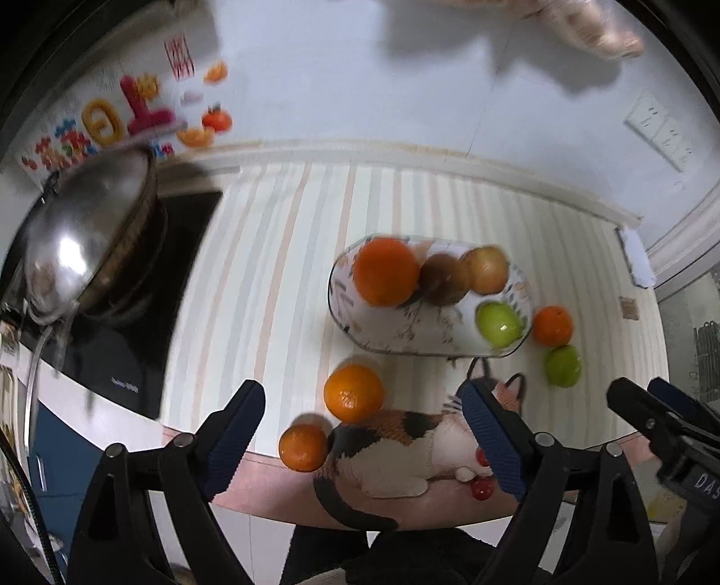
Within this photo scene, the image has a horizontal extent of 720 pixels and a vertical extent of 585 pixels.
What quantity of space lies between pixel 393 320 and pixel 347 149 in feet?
1.00

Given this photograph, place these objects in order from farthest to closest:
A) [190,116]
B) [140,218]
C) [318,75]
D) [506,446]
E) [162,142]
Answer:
[162,142], [190,116], [318,75], [140,218], [506,446]

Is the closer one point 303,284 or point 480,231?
point 303,284

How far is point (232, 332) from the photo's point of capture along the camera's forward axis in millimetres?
340

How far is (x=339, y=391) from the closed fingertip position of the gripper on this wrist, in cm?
15.3

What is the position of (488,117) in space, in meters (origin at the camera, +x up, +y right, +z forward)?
(0.301, 0.202, 0.332)

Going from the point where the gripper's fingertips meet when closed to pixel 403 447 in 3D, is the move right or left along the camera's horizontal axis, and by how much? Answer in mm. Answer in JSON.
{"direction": "right", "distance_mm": 50}

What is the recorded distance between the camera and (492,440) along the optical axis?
0.08 meters

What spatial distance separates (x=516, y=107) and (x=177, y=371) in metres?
0.64

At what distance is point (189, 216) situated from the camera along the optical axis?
40.5cm

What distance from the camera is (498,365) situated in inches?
13.07

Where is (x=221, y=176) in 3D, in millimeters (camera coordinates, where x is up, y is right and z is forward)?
(251, -273, 445)

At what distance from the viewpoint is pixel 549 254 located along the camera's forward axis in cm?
40.1

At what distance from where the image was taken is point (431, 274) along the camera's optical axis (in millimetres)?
312

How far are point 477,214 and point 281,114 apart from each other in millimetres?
372

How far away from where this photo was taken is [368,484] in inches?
10.89

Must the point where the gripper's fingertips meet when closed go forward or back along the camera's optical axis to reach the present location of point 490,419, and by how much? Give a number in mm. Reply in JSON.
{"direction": "back", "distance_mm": 49}

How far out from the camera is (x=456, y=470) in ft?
0.93

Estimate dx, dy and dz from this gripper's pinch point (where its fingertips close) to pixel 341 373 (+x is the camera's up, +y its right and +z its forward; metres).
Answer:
(-0.036, -0.021, 0.152)

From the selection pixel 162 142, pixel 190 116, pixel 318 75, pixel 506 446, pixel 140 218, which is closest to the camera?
pixel 506 446

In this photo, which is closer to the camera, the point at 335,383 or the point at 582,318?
the point at 335,383

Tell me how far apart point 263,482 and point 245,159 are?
52.7 centimetres

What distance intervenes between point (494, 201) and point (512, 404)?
34.8 cm

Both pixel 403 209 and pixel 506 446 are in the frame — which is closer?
pixel 506 446

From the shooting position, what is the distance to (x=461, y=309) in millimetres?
351

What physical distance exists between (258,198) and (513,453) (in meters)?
0.48

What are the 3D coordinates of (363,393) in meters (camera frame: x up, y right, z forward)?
(-0.090, 0.002, 0.272)
